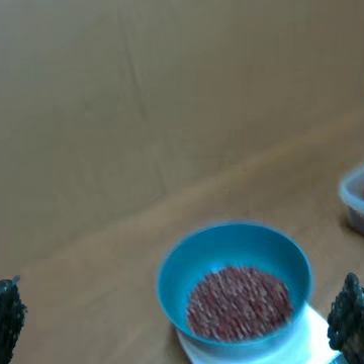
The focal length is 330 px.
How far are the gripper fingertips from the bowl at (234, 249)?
Around 35.3 cm.
